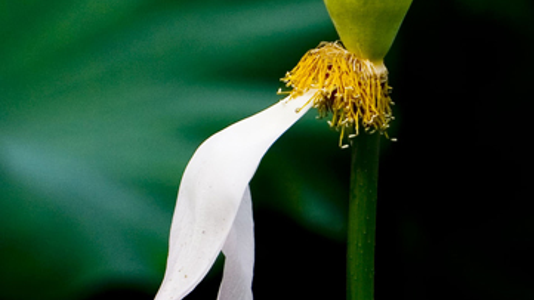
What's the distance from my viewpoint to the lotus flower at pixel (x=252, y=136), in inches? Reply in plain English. The lotus flower at pixel (x=252, y=136) lies at roughly 24.0 in from the camera.
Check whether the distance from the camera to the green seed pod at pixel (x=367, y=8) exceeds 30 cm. Yes
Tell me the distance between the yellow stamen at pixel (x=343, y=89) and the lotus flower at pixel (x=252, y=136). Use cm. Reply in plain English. The straight-line distance between the yellow stamen at pixel (x=343, y=89) and the lotus flower at pixel (x=252, y=136) is 4.8 cm.
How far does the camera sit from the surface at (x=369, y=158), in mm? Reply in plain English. Relative to the camera, the surface at (x=369, y=158) sits at a depth of 625 mm.
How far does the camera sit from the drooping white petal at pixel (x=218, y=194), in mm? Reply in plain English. The drooping white petal at pixel (x=218, y=194) is at a depth of 595 mm.
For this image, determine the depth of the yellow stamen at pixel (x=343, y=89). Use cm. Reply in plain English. The yellow stamen at pixel (x=343, y=89) lies at roughly 63.6 cm from the camera.
